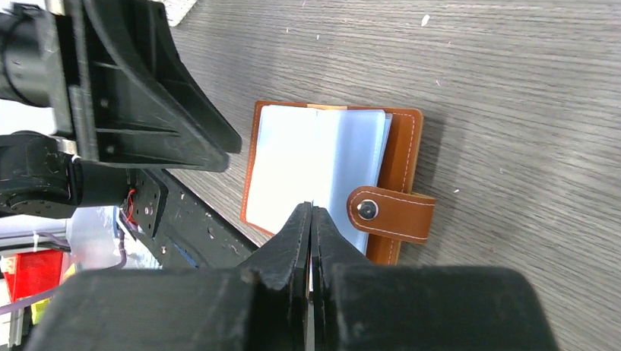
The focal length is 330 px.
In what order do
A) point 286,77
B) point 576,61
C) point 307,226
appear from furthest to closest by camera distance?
point 286,77
point 576,61
point 307,226

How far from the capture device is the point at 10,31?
0.650 feet

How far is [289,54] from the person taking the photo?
25.4 cm

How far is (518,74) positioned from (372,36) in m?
0.089

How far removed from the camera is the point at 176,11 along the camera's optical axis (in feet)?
1.163

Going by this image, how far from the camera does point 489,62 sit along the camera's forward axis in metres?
0.160

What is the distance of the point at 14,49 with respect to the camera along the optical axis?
0.645 feet

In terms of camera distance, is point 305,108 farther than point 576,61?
Yes

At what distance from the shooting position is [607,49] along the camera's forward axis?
0.131 m

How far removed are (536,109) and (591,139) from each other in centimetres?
2.5

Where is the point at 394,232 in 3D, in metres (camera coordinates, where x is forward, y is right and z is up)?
(0.149, 0.038, -0.026)

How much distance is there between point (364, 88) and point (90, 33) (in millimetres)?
158

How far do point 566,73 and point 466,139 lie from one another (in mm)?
49

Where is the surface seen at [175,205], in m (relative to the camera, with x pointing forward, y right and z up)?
(0.375, -0.153, -0.034)

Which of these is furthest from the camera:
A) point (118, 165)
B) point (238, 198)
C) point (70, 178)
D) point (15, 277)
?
point (15, 277)

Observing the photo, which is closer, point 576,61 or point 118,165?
point 576,61

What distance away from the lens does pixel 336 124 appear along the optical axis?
7.39 inches

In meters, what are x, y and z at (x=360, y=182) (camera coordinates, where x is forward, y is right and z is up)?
(0.170, 0.026, -0.004)

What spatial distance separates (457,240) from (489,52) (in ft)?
0.316

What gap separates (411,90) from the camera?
0.187m

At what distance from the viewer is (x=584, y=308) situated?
0.441 feet

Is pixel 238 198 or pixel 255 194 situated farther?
pixel 238 198

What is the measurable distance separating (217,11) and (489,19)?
256 millimetres
